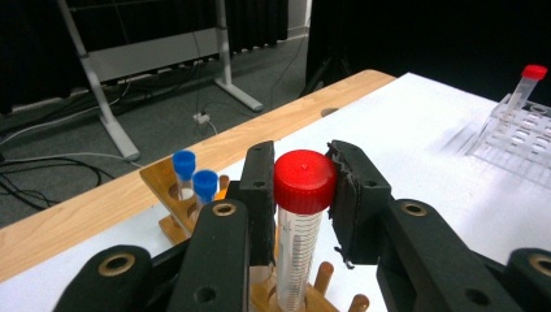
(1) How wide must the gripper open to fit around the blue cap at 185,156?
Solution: around 1.4 cm
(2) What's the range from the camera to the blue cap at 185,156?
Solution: around 20.4 cm
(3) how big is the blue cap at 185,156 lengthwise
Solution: around 2.2 cm
